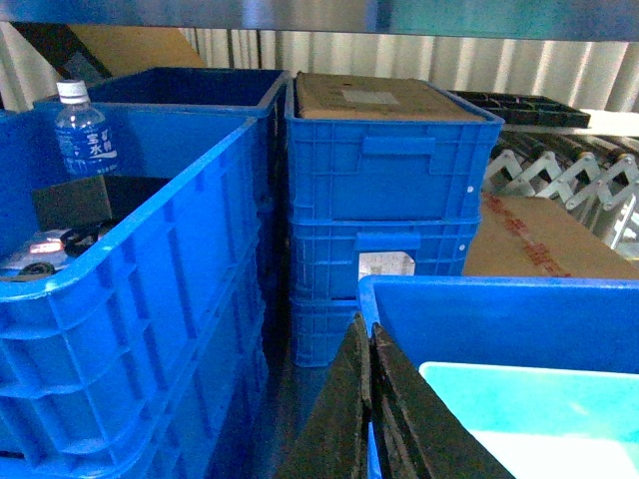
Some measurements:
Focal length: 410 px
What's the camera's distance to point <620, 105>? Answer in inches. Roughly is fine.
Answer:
The estimated depth of point <620, 105> from the camera is 61 in.
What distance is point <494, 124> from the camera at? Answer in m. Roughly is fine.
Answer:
From the viewpoint of this photo, point <494, 124> is 0.58 m away.
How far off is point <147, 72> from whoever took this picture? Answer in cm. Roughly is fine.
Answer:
In this image, the depth of point <147, 72> is roughly 84 cm.
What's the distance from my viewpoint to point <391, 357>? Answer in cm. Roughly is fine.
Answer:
Relative to the camera, point <391, 357> sits at a depth of 8 cm.
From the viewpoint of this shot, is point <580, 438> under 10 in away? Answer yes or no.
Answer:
no
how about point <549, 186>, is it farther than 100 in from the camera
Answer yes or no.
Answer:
no
